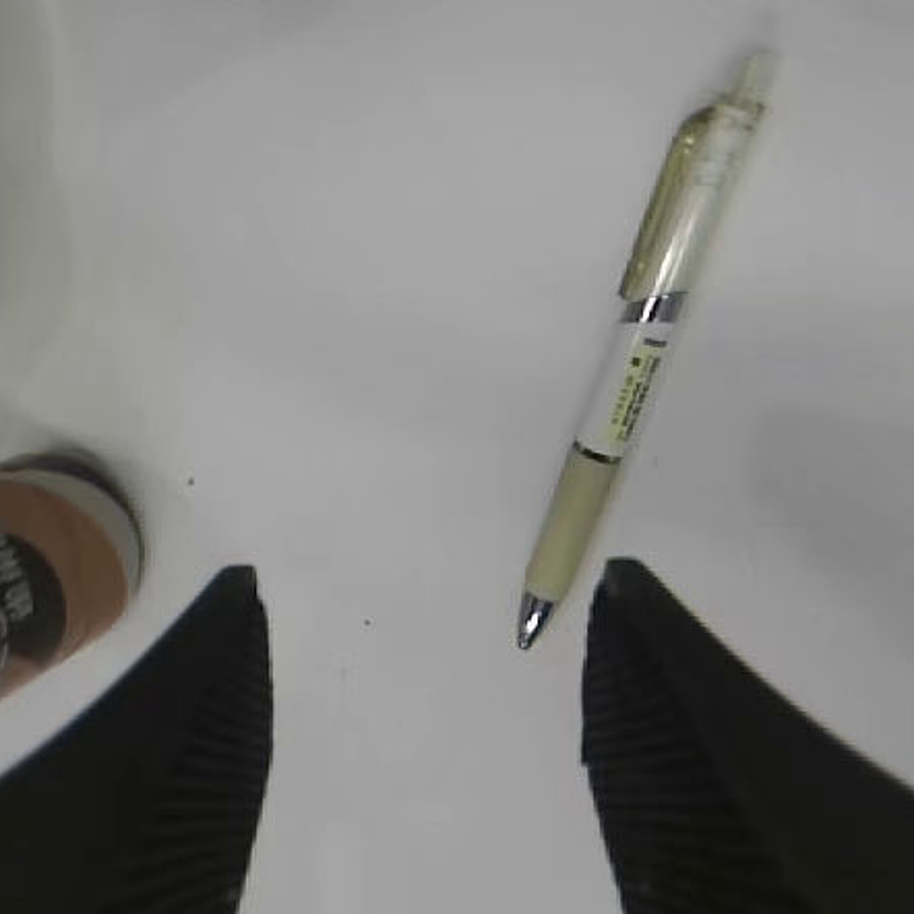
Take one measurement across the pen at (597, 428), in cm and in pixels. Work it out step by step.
Real span ≈ 14.2 cm
Edges: (517, 629), (744, 61)
Span in pixels = √((744 − 517)² + (629 − 61)²) = 612 px
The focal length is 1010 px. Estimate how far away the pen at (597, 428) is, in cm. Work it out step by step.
Depth = focal length × real span ÷ span in pixels = 1010 × 14.2 ÷ 612 = 23.4 cm
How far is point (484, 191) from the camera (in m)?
0.244
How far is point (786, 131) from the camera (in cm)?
21.7
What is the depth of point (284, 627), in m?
0.286
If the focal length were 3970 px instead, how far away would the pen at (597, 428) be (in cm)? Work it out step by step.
Depth = focal length × real span ÷ span in pixels = 3970 × 14.2 ÷ 612 = 92.1 cm
